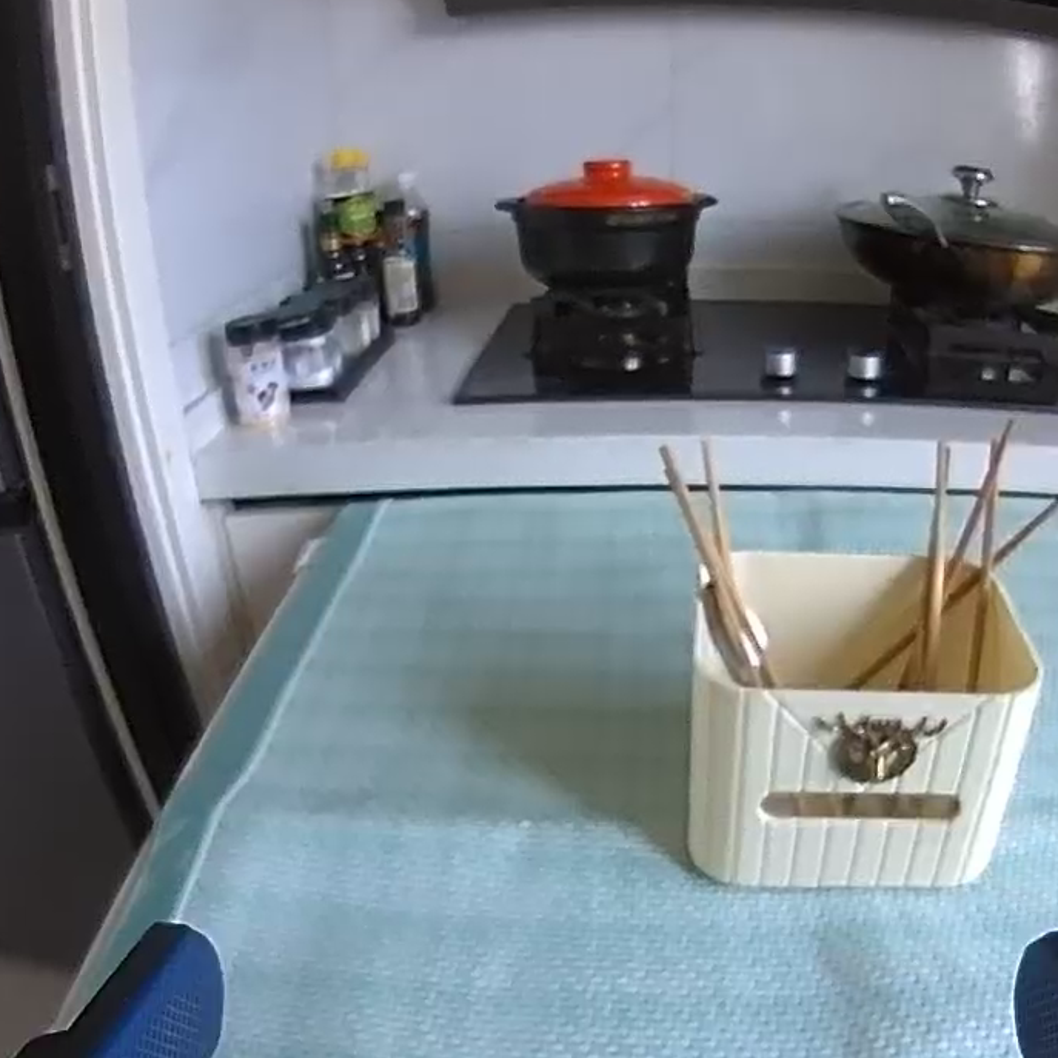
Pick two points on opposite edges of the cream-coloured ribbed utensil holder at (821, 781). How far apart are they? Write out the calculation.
True span ≈ 15.8 cm
Edge pixels: (692, 719), (1031, 721)
Span in pixels = sqrt((1031 - 692)^2 + (721 - 719)^2) = 339 px
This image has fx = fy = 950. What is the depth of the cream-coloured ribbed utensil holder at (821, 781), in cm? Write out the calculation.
Distance from the camera = focal length * true span / span in pixels = 950 * 15.8 / 339 = 44.3 cm
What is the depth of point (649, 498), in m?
0.85
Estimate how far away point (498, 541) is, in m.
0.80
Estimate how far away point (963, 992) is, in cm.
40.6
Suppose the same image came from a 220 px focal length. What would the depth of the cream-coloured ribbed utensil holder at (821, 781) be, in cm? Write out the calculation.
Distance from the camera = focal length * true span / span in pixels = 220 * 15.8 / 339 = 10.3 cm
